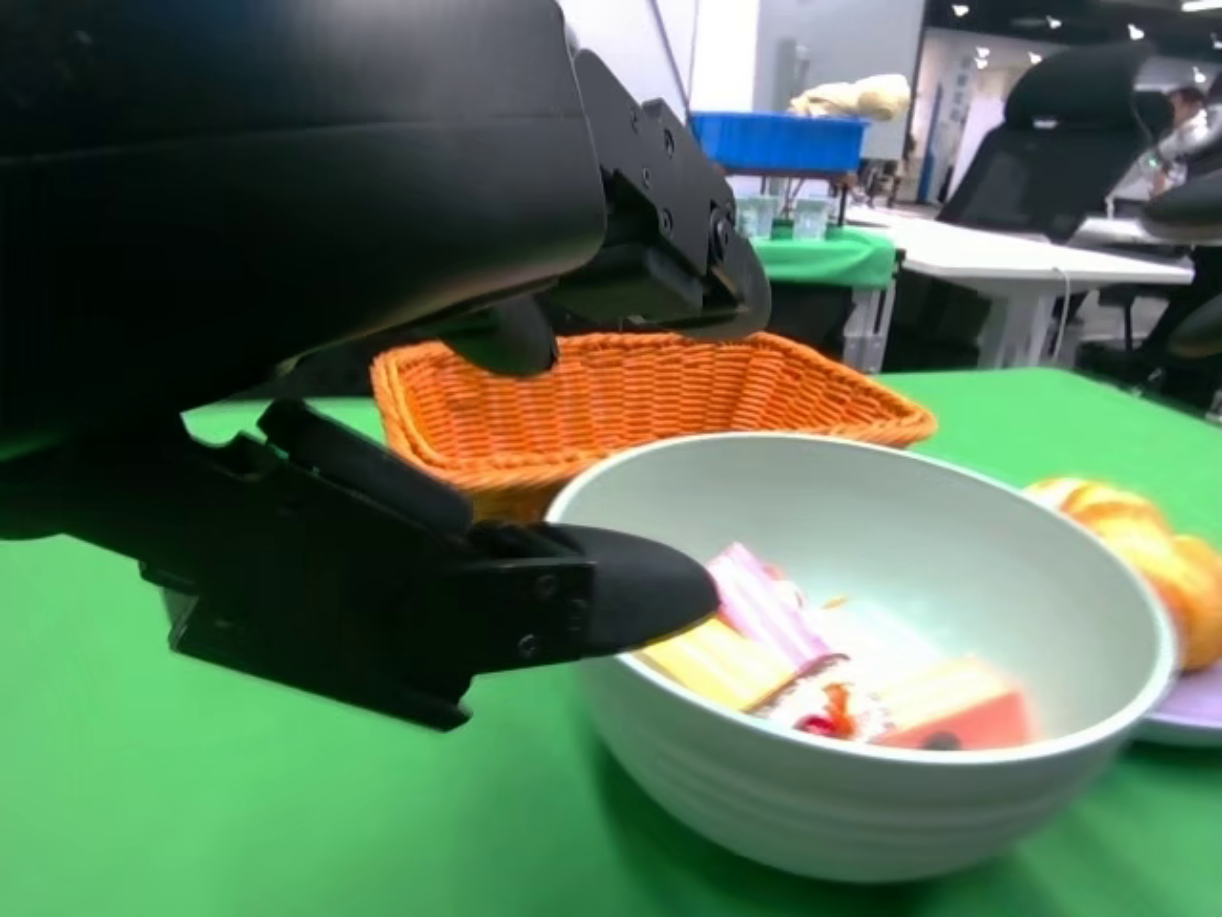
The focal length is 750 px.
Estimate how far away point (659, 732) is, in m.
0.20
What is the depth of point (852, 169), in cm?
112.6
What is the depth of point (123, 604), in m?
0.36
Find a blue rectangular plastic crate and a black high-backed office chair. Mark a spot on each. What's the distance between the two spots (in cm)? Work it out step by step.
Blue rectangular plastic crate: at (779, 138), depth ≈ 107.5 cm
Black high-backed office chair: at (1062, 115), depth ≈ 182.7 cm
Offset across the image ≈ 94.2 cm
Depth offset = 182.7 - 107.5 = 75.2 cm
Distance = √(offset across the image² + depth offset²) = √(94.2² + 75.2²) = 120.5 cm
